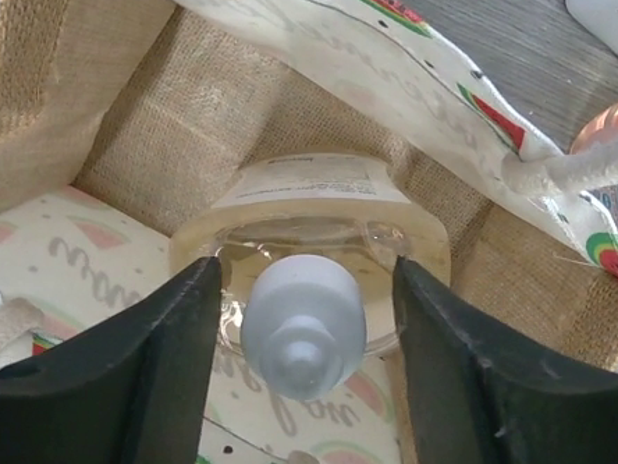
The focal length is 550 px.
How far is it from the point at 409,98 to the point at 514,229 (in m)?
0.087

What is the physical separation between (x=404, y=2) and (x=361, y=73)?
0.267ft

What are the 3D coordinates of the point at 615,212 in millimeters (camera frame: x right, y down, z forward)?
(141, -9, 248)

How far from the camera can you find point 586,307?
17.9 centimetres

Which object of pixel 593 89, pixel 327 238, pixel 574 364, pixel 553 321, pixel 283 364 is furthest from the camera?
pixel 593 89

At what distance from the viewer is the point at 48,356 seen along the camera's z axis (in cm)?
8.4

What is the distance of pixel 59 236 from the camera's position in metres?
0.239

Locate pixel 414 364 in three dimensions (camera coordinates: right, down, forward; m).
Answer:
(0.024, 0.029, 0.123)

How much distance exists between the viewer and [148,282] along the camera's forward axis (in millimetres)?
260

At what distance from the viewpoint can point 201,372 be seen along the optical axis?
12.7 centimetres

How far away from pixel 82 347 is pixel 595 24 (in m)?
0.277

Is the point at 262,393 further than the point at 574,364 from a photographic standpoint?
Yes

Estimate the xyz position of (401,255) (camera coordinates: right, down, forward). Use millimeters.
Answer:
(27, 7, 160)

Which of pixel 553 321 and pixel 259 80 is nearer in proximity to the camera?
pixel 553 321

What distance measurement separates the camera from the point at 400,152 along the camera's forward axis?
0.959 ft

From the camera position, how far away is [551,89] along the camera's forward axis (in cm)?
28.5

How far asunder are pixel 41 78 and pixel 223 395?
0.134 m

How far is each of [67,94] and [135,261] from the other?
99 millimetres

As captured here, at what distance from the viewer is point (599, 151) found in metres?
0.127

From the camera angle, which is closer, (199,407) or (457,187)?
(199,407)

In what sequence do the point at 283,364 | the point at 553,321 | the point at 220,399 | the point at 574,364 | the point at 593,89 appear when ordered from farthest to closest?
the point at 593,89
the point at 220,399
the point at 553,321
the point at 283,364
the point at 574,364

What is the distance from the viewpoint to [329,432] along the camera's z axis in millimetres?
229

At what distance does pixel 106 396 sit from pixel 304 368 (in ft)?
0.185
